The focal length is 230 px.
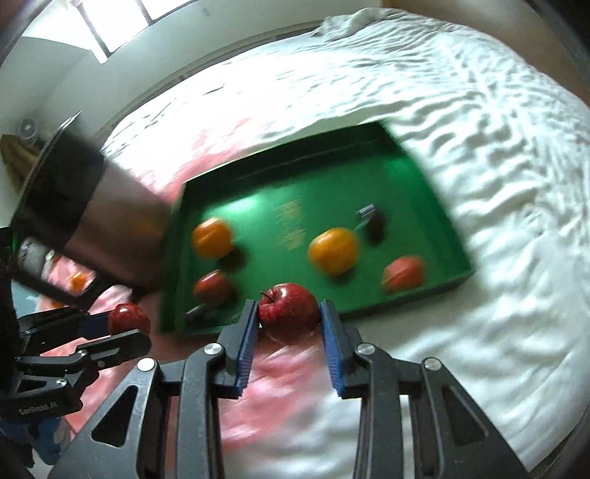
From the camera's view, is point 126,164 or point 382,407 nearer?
point 382,407

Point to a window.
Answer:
[110, 22]

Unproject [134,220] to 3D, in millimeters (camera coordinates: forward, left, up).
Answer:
(212, 174, 30)

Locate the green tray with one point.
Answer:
(424, 176)

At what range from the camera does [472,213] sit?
0.591 ft

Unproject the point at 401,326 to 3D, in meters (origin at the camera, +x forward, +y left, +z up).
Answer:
(0.156, -0.089, -0.063)

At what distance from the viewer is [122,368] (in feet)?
0.65

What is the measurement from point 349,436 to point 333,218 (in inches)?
8.00

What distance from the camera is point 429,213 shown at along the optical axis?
201 millimetres

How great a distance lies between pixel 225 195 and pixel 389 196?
21.2cm

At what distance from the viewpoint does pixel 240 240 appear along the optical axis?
0.26 metres

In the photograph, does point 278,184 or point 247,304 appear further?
point 278,184

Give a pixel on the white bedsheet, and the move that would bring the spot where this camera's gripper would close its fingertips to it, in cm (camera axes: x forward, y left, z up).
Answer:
[461, 110], offset (10.5, -27.5, 25.6)

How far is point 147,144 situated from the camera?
0.52m

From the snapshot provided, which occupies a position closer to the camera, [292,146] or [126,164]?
[292,146]

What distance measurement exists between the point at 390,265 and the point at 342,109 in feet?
0.96

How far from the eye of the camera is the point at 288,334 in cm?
10.5

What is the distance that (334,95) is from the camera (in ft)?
1.18

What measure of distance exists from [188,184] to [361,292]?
276 millimetres

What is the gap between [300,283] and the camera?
0.687ft
